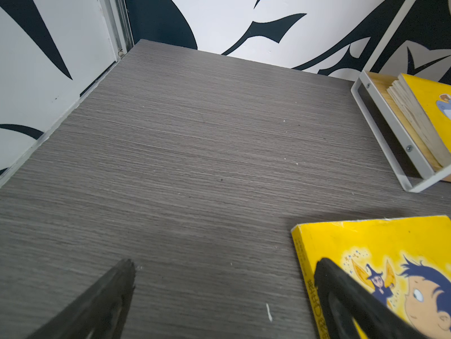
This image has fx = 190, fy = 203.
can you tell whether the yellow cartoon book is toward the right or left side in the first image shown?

right

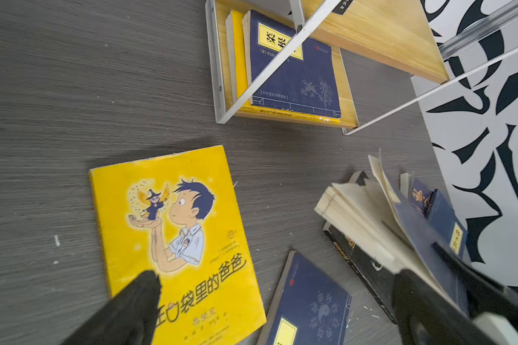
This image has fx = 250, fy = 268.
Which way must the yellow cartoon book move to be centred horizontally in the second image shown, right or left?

right

